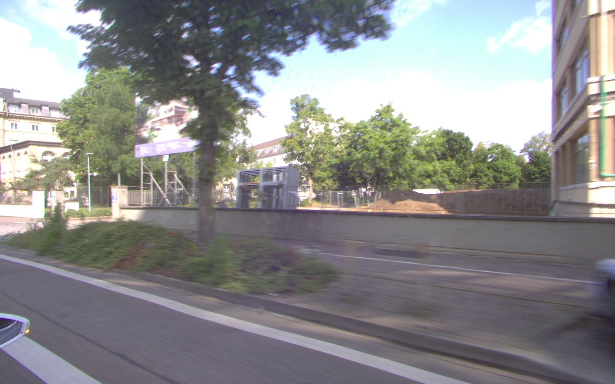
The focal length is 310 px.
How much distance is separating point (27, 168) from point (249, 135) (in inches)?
1141

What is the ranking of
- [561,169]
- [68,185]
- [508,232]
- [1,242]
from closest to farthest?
[508,232]
[1,242]
[561,169]
[68,185]

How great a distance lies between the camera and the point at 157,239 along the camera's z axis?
784 centimetres

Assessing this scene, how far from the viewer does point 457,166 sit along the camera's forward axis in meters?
64.3

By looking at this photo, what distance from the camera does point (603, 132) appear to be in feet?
43.0

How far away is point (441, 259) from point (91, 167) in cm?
3252

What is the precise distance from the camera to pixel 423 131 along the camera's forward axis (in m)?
66.3

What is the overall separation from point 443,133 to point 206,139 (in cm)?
6838

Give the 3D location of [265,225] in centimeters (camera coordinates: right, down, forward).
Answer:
(-148, 94, 1104)

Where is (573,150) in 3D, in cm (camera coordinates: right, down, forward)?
(1400, -242, 1658)

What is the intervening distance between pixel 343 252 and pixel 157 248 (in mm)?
4749

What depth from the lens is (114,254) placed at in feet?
24.8

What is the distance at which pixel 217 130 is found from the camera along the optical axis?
8292mm

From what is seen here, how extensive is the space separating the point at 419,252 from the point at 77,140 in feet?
121

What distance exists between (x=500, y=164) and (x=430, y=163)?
21.2 m

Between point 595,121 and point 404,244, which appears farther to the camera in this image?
point 595,121

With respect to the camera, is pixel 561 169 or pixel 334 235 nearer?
pixel 334 235

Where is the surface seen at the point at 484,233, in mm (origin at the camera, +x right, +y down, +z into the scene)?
(4180, 811, 7460)

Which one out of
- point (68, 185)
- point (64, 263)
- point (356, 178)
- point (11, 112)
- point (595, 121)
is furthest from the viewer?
point (11, 112)

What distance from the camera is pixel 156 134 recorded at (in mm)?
15366

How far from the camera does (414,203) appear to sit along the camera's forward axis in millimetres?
25188

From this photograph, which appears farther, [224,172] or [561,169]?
[224,172]

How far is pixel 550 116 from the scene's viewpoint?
23.3m
